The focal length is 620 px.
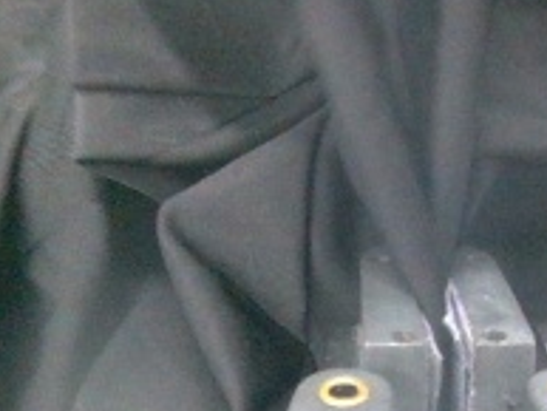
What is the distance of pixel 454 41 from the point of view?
8.7 centimetres

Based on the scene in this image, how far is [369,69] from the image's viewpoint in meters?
0.09

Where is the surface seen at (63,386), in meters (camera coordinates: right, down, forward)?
(-0.041, 0.037, 0.128)

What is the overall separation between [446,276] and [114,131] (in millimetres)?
58

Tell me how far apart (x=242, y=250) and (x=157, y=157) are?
23mm

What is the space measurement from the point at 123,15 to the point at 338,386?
6.8cm

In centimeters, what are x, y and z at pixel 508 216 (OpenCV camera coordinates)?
(4.0, 0.2, 10.0)

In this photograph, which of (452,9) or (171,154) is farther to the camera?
(171,154)

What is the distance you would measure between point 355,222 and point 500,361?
0.04m

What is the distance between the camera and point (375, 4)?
0.09 metres

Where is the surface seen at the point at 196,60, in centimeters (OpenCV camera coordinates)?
(-1.2, -2.3, 10.4)

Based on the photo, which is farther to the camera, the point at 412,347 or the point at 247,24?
the point at 247,24

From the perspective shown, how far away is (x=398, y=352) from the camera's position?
7.3 cm

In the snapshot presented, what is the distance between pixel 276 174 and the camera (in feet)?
0.33

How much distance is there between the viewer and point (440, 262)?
0.09 metres

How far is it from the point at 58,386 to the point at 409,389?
8.3 cm

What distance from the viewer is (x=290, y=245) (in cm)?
10.0

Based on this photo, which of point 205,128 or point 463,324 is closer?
point 463,324

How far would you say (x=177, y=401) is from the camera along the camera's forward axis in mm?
120

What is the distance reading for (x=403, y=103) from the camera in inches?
3.57
